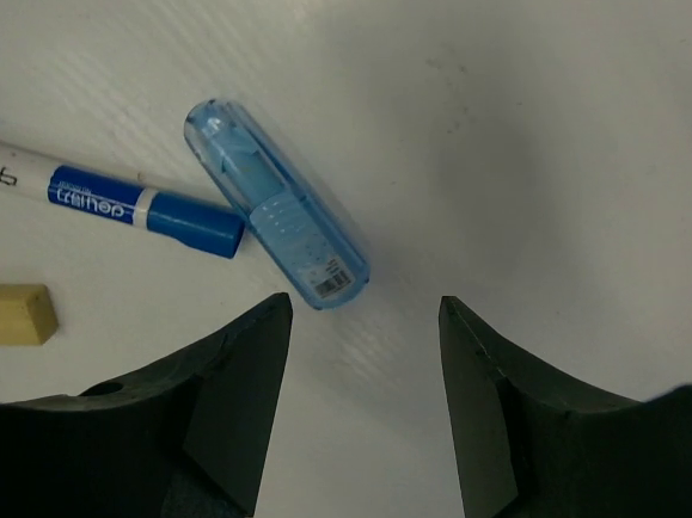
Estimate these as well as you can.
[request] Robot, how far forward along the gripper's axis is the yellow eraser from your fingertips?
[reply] around 0.012 metres
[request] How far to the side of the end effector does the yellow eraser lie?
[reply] left 0.132 metres
